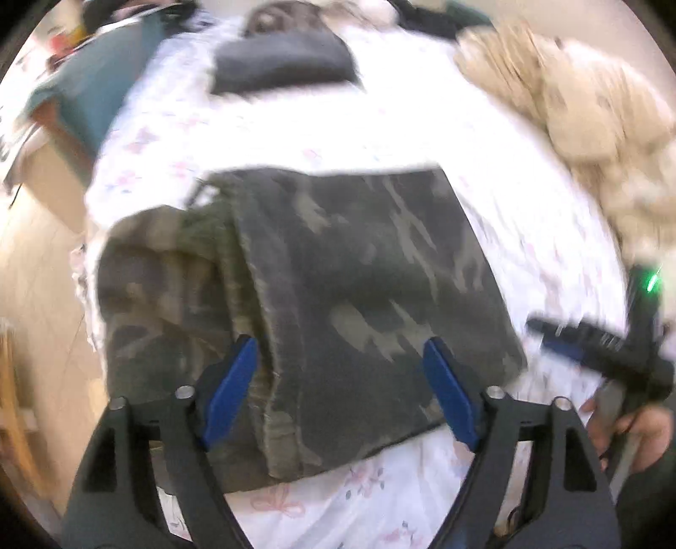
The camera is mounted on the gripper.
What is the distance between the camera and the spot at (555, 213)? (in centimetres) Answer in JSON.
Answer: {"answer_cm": 33.6}
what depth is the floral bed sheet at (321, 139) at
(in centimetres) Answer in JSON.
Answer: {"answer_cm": 32.8}
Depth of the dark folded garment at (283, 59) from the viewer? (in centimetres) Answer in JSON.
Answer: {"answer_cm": 34.6}
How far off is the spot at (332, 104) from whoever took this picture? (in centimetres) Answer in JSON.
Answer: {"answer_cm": 36.7}
